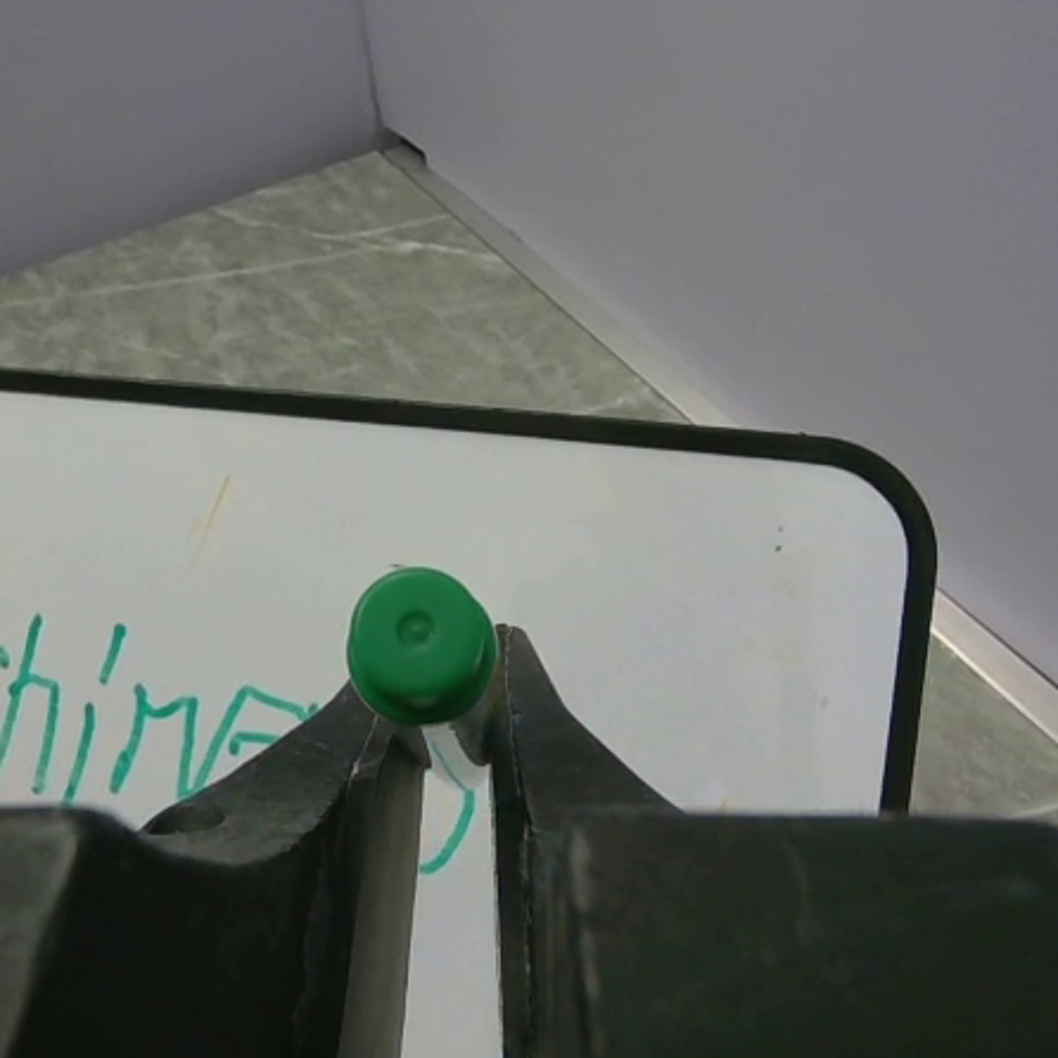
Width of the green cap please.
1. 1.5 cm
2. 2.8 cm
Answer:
1
